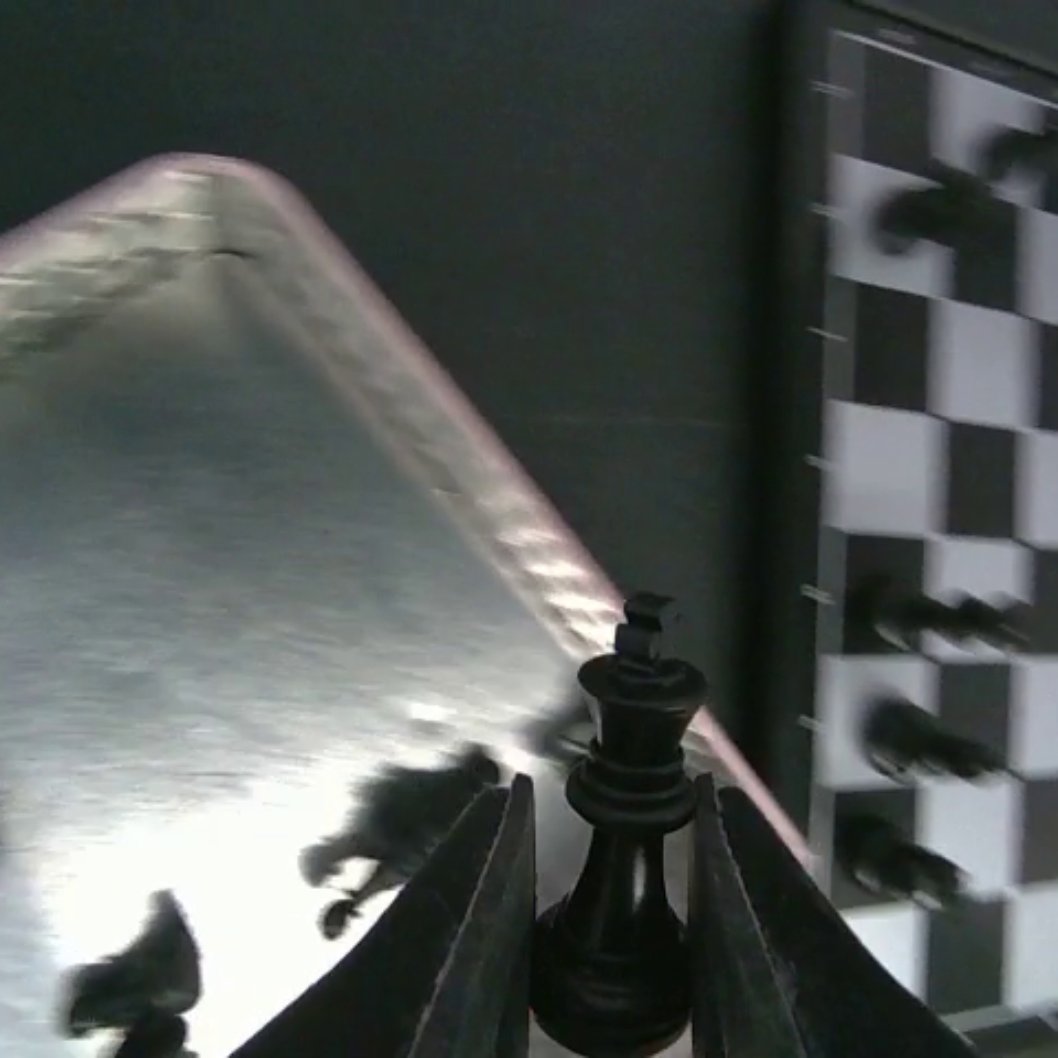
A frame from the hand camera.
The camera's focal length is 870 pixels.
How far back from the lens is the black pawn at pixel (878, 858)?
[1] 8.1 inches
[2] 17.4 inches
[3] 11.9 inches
[1] 8.1 inches
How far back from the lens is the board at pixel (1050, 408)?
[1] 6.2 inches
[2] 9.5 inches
[2] 9.5 inches
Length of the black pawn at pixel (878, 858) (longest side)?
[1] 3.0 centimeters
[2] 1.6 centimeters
[1] 3.0 centimeters
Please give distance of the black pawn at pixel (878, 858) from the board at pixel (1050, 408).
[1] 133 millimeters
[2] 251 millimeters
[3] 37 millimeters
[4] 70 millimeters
[1] 133 millimeters
